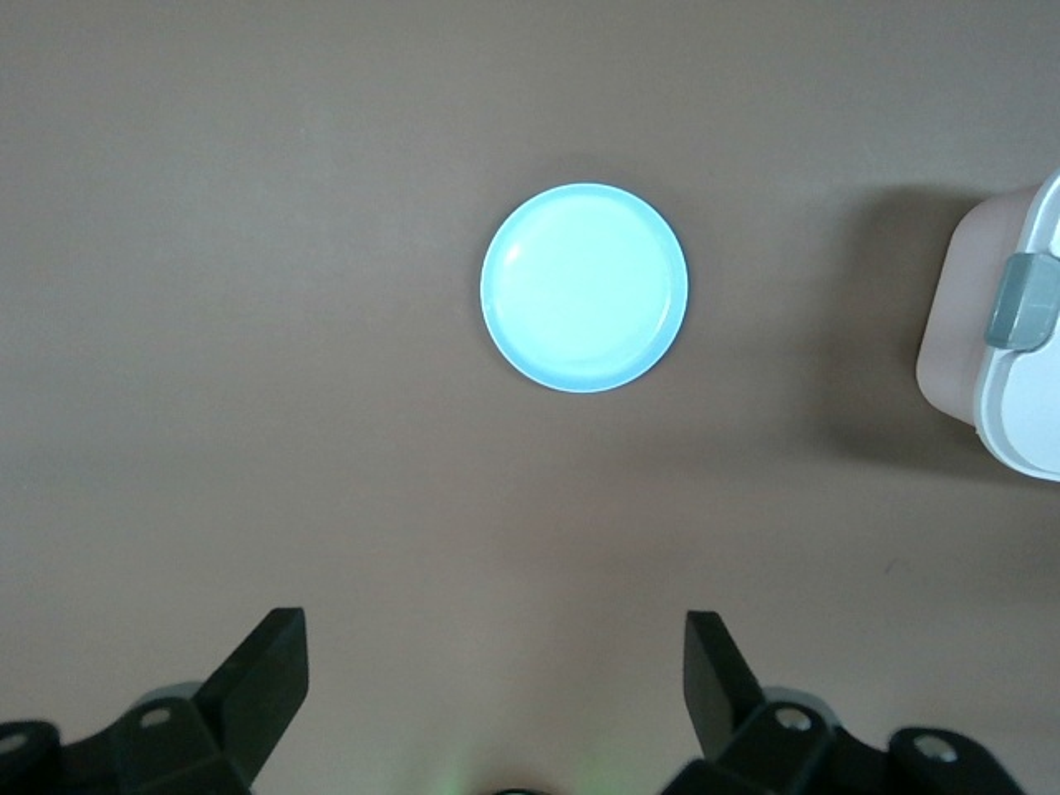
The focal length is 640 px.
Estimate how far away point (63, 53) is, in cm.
56.7
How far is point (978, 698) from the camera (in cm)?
66.2
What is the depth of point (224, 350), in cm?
61.6
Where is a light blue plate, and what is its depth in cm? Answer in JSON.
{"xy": [583, 272], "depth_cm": 58.2}
